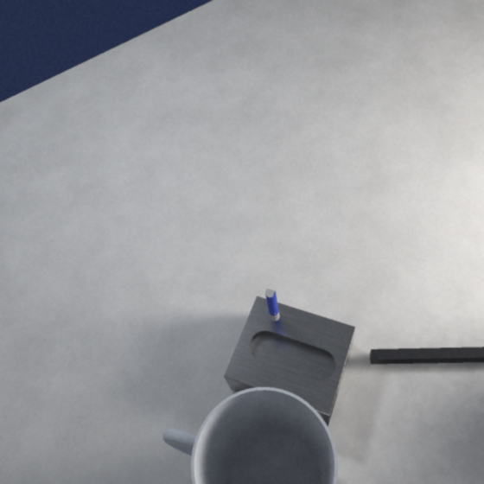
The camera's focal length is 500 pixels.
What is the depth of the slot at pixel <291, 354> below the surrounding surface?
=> Approx. 10 mm
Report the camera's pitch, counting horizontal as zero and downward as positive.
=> Approx. 58°
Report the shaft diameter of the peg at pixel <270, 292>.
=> Approx. 9 mm
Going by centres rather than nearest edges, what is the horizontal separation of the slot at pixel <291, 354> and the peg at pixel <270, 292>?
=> Approx. 39 mm
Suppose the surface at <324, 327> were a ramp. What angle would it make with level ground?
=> Approx. 0°
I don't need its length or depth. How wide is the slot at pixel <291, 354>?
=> Approx. 28 mm
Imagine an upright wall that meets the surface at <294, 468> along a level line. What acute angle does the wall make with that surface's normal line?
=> Approx. 0°
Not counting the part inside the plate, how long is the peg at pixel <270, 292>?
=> Approx. 53 mm
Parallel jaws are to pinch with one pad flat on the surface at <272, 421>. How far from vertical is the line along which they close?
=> Approx. 86°
